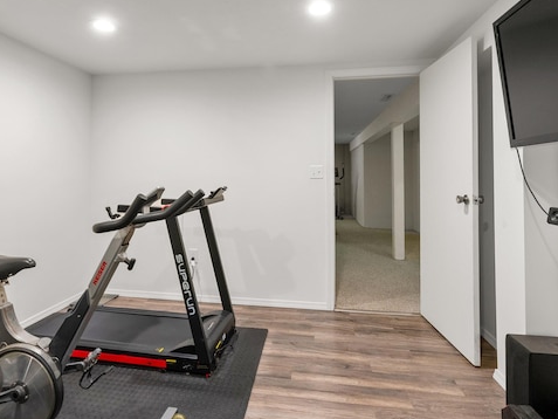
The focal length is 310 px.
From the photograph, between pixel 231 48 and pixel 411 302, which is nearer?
pixel 231 48

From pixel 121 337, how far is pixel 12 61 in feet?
7.37

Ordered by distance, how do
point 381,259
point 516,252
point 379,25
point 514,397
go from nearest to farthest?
point 514,397 < point 516,252 < point 379,25 < point 381,259

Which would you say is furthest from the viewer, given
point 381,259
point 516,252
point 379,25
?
point 381,259

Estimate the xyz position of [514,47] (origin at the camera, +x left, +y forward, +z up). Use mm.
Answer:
(-1017, 1363, 704)

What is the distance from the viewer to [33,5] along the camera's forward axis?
185 centimetres

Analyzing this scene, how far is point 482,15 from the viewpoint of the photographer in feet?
6.72

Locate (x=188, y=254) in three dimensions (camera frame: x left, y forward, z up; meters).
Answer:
(0.89, 3.01, -0.44)

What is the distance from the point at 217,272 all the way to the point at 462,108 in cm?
205

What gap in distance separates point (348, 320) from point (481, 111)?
1.95m

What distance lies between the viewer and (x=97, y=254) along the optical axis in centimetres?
316

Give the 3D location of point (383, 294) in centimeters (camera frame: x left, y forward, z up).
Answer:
(-108, 329, -88)

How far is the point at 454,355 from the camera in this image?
2154 mm

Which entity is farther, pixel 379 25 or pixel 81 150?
pixel 81 150

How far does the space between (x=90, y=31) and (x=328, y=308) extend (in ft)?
9.71

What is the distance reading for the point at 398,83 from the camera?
12.2ft

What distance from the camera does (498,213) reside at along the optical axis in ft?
6.07

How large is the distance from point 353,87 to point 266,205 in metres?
2.01

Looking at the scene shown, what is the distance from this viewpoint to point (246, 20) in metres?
2.06

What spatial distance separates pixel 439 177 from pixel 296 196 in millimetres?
1182

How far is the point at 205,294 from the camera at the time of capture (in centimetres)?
305

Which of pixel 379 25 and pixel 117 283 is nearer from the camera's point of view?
pixel 379 25

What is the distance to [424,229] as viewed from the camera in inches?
104
